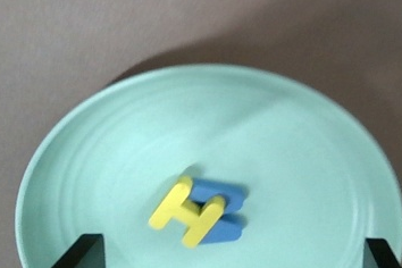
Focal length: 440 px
Q: What left-right shift would put the TCP in line with the mint plate at (80, 156), in inches? Return JSON. Count right as positive.
A: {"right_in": -3.3}
Q: What vertical jog, in the gripper's frame, puts the fingertips in line with the mint plate at (80, 156), in inches? Return JSON. Count down as positive.
A: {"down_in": -1.0}
